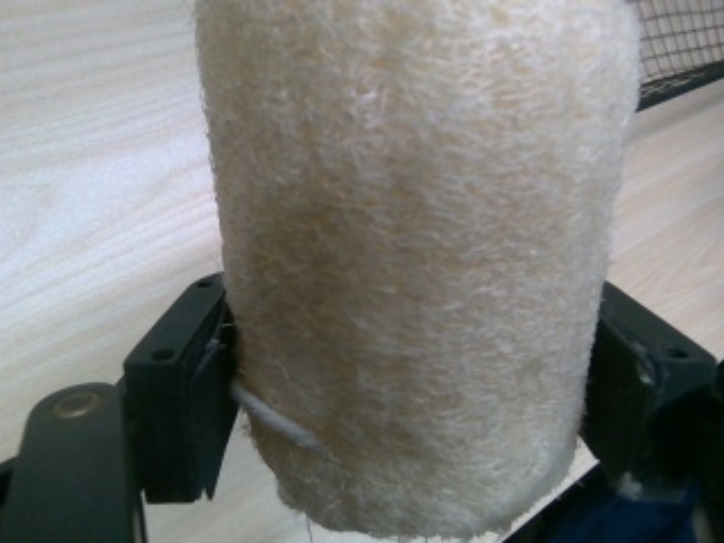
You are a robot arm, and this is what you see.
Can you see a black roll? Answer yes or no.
No

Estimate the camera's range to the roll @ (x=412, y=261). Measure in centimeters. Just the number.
5.5

